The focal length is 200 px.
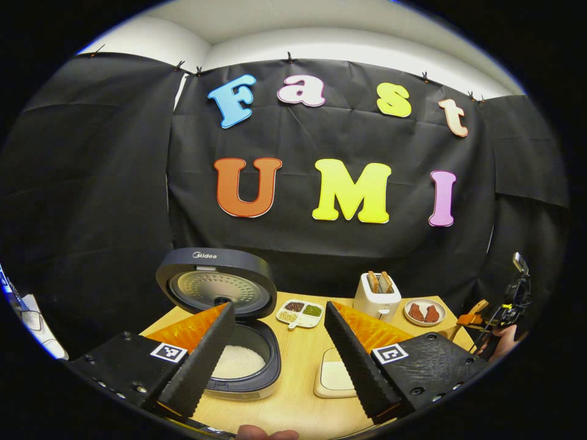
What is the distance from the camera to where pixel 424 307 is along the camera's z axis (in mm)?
601

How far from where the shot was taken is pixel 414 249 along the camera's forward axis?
80.7 cm

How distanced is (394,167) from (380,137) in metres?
0.175

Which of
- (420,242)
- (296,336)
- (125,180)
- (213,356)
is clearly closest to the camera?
(213,356)

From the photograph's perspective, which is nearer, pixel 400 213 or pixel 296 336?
pixel 296 336

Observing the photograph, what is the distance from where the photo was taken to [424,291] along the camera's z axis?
0.830 meters

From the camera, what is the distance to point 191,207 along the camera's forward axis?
85.0 centimetres

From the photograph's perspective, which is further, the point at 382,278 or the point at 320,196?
the point at 320,196

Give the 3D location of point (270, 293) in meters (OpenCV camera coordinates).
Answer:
(-0.040, 0.146, 0.320)

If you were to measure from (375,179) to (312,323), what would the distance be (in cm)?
71.3

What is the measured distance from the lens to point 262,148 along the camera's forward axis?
816 millimetres

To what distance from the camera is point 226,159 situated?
0.827 meters

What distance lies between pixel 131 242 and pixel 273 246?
0.677 metres

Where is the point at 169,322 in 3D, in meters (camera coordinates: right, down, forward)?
(-0.400, 0.382, 0.453)

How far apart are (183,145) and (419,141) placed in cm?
117.7

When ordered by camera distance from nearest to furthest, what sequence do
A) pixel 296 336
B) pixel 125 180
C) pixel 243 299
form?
pixel 243 299
pixel 296 336
pixel 125 180

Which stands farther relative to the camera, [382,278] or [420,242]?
[420,242]

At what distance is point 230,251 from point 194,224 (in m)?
0.708

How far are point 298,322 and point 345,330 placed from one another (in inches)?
22.34

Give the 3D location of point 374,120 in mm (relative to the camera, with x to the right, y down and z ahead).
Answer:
(386, -532, 750)

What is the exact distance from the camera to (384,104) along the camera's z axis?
720mm

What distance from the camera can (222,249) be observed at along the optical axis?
10.79 inches

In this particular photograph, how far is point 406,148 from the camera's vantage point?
0.756 metres
